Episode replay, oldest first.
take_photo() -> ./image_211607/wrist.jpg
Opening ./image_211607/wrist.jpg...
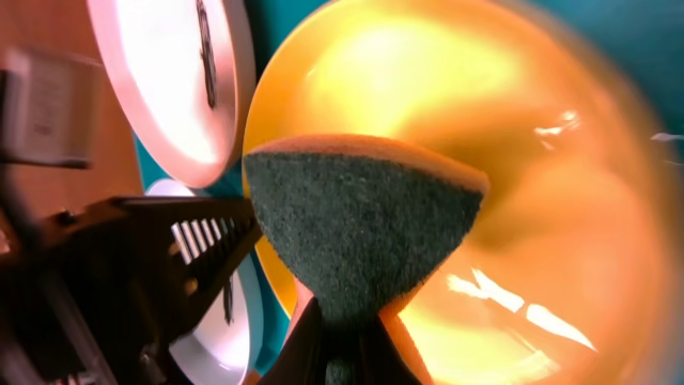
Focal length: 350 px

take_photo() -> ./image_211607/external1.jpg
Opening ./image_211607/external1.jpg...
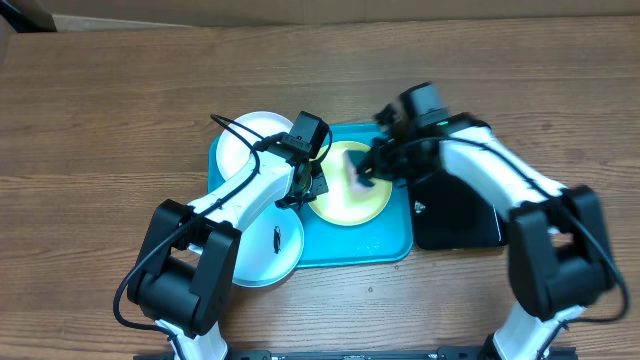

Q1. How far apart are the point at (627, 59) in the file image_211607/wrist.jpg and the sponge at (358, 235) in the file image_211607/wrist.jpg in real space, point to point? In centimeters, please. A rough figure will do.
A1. It comes to 9 cm.

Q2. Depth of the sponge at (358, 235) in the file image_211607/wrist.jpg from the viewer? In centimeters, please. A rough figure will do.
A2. About 8 cm.

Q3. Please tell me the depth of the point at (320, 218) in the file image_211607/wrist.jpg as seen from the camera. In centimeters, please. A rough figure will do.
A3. Close to 8 cm.

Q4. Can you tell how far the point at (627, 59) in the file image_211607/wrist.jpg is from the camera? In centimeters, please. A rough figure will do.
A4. Depth: 10 cm.

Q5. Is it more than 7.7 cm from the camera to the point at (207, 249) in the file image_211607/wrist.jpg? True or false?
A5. True.

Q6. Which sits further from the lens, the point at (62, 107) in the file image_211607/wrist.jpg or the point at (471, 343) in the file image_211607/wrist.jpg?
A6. the point at (471, 343) in the file image_211607/wrist.jpg

